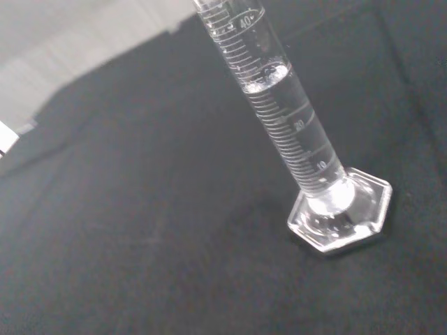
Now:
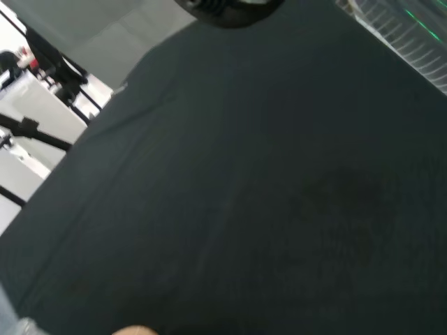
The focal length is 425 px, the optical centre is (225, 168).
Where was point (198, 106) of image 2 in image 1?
[117, 144]
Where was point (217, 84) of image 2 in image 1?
[137, 123]
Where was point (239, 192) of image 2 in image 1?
[165, 227]
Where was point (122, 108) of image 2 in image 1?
[31, 148]
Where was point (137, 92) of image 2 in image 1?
[48, 131]
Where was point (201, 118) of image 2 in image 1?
[121, 155]
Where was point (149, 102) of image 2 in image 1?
[62, 142]
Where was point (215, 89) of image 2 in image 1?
[135, 128]
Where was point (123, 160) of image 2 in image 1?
[33, 201]
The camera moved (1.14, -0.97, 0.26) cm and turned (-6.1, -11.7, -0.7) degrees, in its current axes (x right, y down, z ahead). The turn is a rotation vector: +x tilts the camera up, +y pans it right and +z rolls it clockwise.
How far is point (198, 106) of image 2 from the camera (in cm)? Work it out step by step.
Match in image 1: (117, 144)
Lens distortion: small
Without the rotation = (117, 144) rotated by (6.1, 11.7, 0.7) degrees = (206, 99)
Shift in x = 206 - 198 = 8 px, too small to triangulate
Depth ≈ 54.1 cm
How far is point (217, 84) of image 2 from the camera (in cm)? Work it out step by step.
Match in image 1: (137, 123)
Lens distortion: small
Without the rotation = (137, 123) rotated by (6.1, 11.7, 0.7) degrees = (225, 77)
Shift in x = 225 - 217 = 8 px, too small to triangulate
Depth ≈ 55.2 cm
